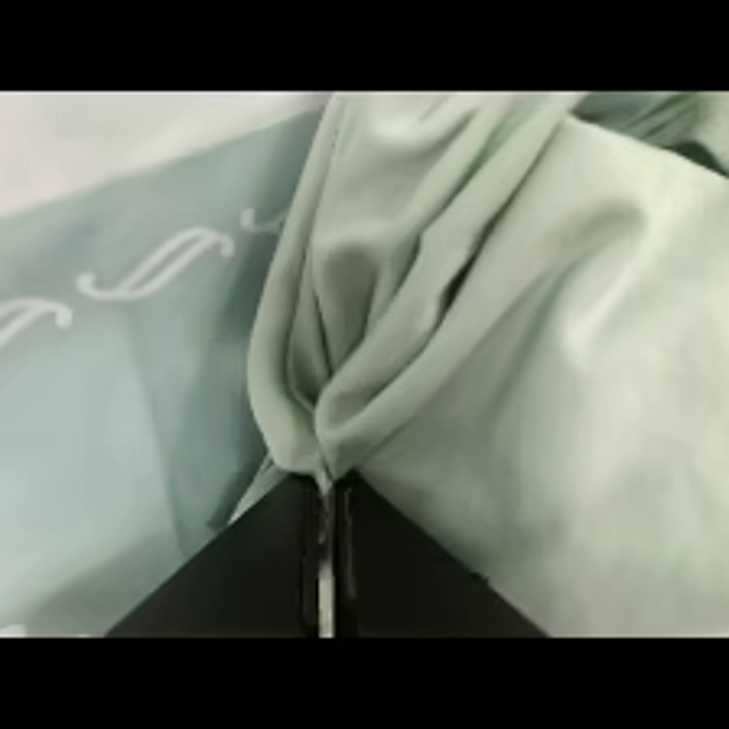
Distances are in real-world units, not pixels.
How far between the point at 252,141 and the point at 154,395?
0.179ft

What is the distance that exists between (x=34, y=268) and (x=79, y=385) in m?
0.026

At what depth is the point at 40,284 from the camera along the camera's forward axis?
0.135 m

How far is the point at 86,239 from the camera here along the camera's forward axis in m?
0.137

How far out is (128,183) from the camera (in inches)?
5.38

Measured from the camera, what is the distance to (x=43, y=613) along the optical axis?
17.1cm

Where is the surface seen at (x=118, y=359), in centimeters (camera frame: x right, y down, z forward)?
(-4.3, -0.3, 15.2)

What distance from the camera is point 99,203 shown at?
0.135 m

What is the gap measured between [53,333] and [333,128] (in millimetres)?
65

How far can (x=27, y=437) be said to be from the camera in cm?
14.8

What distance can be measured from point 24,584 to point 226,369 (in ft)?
0.202

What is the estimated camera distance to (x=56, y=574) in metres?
0.168

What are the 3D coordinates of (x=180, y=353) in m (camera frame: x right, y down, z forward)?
(-0.033, -0.005, 0.160)

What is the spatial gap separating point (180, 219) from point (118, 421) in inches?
1.70

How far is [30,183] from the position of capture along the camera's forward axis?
0.125 m

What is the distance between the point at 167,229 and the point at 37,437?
47 mm

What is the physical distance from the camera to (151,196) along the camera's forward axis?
0.462 feet

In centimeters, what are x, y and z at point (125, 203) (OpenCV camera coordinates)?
(-3.8, -3.1, 13.8)
